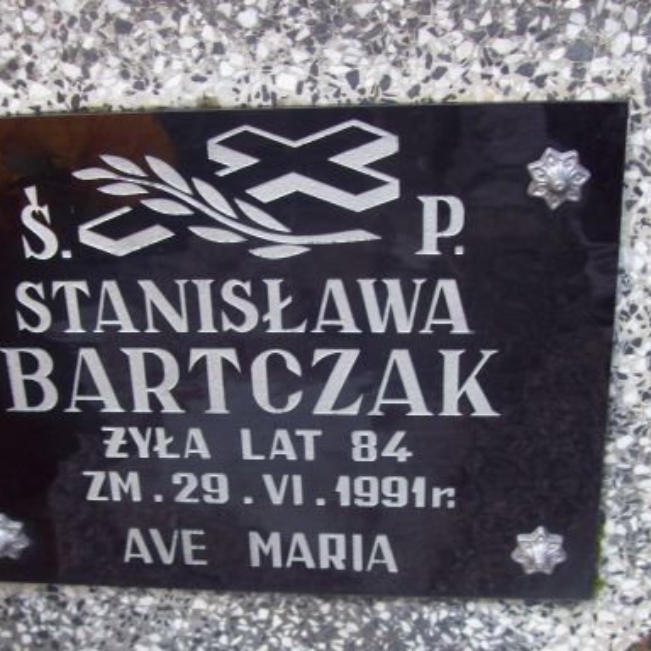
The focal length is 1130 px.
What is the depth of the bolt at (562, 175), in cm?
56.3
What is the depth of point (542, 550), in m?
0.65
